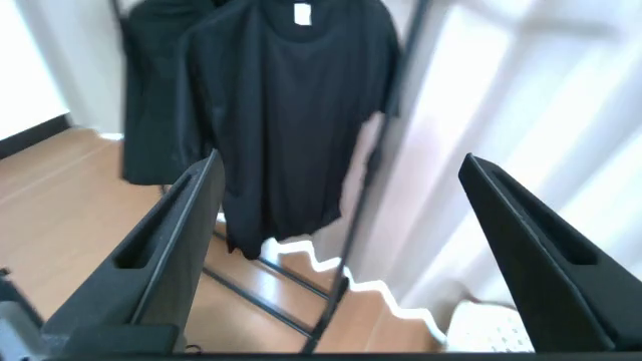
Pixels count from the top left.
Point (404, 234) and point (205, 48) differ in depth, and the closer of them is point (205, 48).
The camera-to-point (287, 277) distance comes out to one hundred thirty centimetres.
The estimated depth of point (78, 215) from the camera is one hundred thirty-one centimetres.
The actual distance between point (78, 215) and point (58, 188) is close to twenty centimetres.
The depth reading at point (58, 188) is one hundred thirty-nine centimetres.
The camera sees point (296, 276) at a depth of one hundred thirty-one centimetres.
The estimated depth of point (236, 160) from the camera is seventy-two centimetres.
